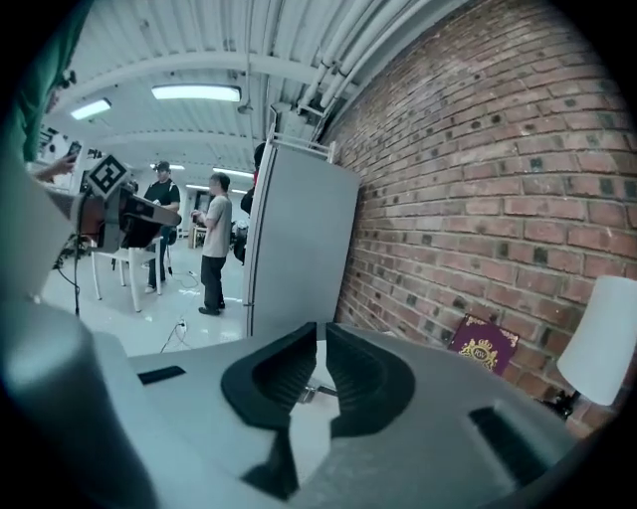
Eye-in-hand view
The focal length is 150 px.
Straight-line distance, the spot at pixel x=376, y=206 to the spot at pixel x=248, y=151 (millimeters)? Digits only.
3893
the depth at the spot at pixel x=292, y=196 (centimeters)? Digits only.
70.9
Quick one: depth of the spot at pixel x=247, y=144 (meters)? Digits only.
2.662
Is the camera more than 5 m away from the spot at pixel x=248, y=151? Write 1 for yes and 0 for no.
0
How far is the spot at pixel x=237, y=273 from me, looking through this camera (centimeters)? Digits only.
308.6
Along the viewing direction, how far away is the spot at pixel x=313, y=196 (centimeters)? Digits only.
74.4
